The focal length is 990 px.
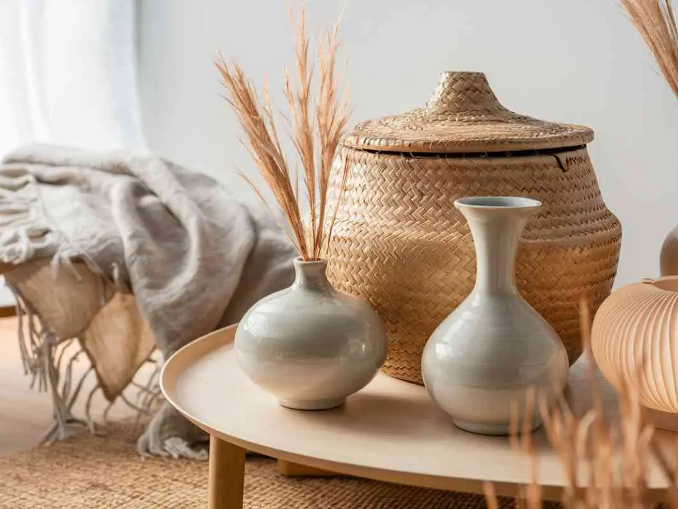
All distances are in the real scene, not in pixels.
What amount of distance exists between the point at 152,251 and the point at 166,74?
4.45 ft

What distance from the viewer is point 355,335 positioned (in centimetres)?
109

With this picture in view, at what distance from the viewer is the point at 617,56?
2.09m

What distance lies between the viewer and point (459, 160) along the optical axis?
1.17 metres

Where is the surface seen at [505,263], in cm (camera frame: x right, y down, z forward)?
(17, 1, 104)

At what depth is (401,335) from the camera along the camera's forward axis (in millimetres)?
1216

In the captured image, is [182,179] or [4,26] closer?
[182,179]

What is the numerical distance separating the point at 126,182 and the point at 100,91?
1106mm

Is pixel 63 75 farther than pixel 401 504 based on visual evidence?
Yes

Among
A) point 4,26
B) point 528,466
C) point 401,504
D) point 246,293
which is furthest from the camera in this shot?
point 4,26

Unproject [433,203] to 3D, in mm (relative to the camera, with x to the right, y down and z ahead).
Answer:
(113, -61, 1182)

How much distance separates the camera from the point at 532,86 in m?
2.23

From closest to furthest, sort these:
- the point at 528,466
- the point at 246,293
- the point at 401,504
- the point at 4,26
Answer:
the point at 528,466, the point at 401,504, the point at 246,293, the point at 4,26

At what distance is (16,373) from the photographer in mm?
2262

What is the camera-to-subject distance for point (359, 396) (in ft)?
3.90

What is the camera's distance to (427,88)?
2.41 meters

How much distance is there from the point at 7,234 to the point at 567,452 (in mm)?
1551

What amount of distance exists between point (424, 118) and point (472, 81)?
0.26 feet

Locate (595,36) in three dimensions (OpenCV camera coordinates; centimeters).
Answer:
(55, -46, 211)

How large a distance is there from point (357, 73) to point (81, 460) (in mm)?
1241

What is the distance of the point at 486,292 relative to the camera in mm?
1039

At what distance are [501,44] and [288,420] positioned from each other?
1405mm

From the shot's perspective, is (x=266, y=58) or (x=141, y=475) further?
(x=266, y=58)
